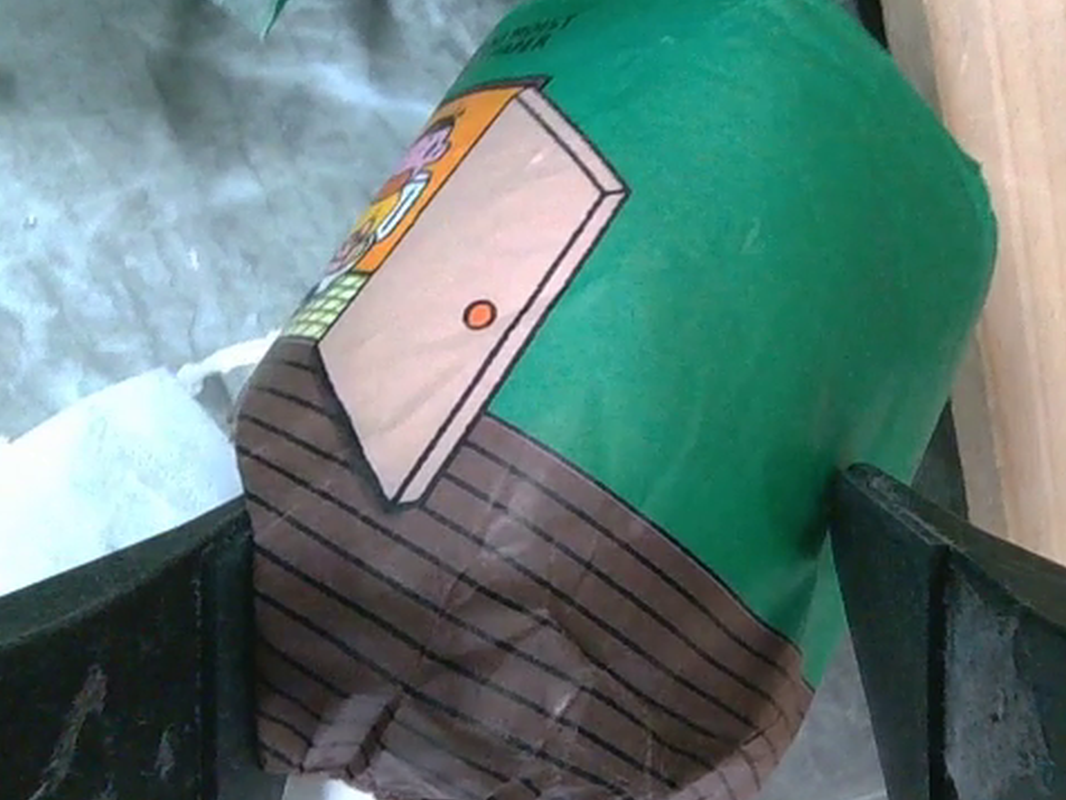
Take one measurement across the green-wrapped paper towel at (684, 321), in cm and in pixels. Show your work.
Real span ≈ 13.3 cm
Opposite edges: (361, 788), (877, 45)
Apparent span = √((877 − 361)² + (788 − 45)²) = 905 px
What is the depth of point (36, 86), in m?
0.182
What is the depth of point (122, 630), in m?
0.079
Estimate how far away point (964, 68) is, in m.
0.186
